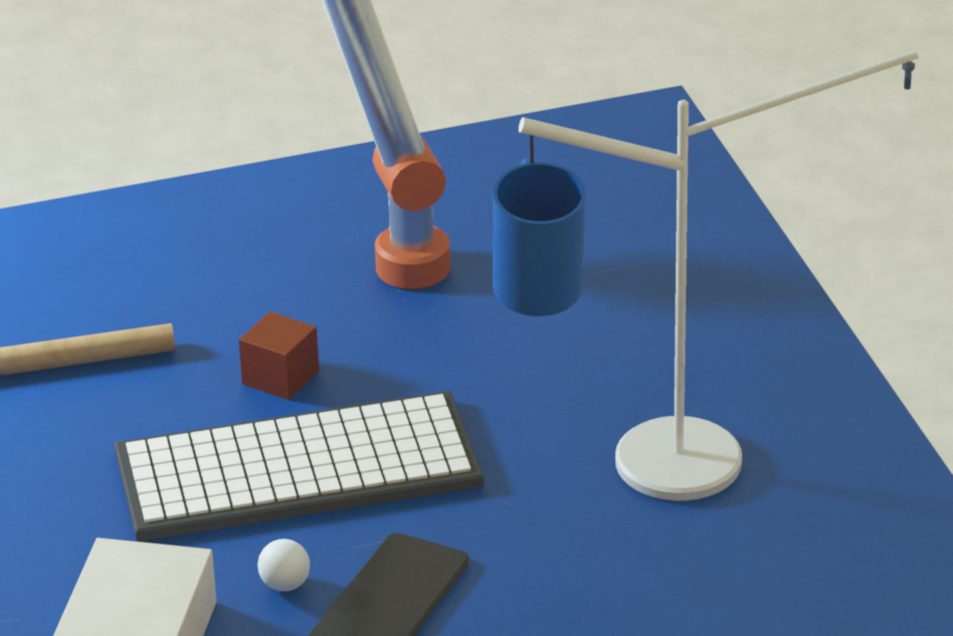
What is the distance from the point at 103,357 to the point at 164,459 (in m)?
0.18

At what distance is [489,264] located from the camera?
10.678 feet

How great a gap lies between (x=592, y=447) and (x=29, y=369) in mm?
519

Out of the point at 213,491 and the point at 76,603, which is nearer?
the point at 76,603

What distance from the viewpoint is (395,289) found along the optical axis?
322.4cm

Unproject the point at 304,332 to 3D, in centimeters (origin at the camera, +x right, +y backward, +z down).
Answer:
(-15.3, -308.2, 1.3)

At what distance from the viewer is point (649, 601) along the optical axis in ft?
9.33

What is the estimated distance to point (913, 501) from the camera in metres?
2.94

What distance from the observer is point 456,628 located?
9.252 feet

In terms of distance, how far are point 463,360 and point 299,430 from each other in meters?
0.19

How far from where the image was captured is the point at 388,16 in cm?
522.3

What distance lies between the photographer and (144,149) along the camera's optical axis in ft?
16.17

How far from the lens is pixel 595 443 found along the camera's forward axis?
302.1cm

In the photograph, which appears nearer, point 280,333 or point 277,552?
point 277,552

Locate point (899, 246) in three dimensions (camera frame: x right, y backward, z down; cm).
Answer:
(57.1, -467.9, -9.6)

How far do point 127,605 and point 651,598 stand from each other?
0.43 m

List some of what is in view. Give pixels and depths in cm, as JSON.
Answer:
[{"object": "bolt", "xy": [907, 74], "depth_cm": 279.3}, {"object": "ball", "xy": [284, 565], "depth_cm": 283.7}]
